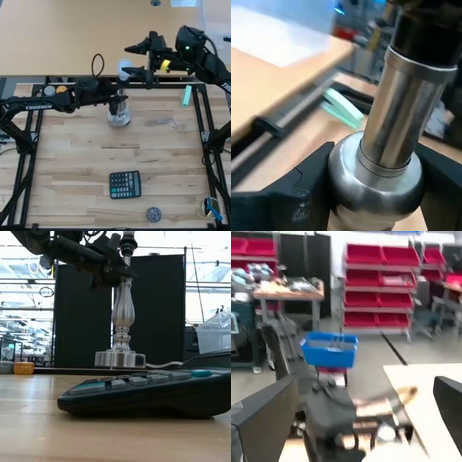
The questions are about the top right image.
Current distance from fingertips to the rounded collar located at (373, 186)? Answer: Approximately 3.5 centimeters.
